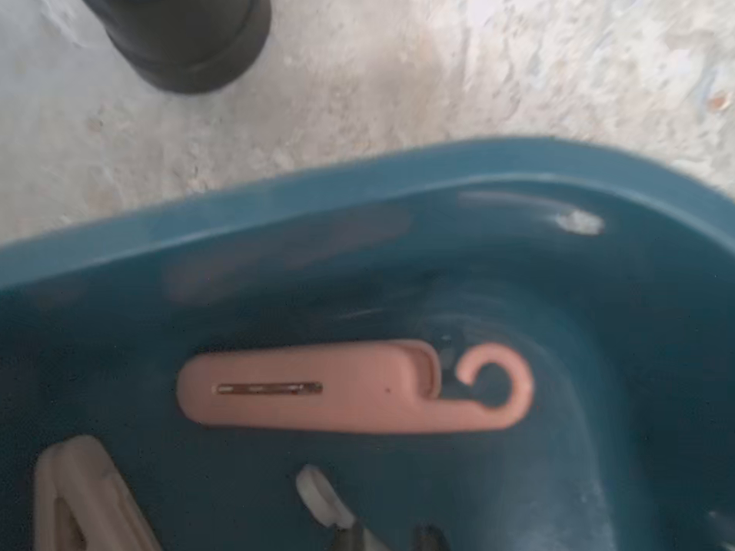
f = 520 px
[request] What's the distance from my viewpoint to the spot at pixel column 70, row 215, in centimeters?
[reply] Approx. 13.7 centimeters.
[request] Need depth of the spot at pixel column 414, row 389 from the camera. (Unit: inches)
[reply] Approx. 3.9 inches.
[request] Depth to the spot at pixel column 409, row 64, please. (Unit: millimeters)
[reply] Approx. 134 millimeters.
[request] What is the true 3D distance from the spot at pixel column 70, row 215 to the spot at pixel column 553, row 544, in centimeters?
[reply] Approx. 14.1 centimeters.
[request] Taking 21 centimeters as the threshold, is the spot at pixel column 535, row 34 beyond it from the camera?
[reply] No.
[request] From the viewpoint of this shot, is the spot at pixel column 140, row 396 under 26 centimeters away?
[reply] Yes.
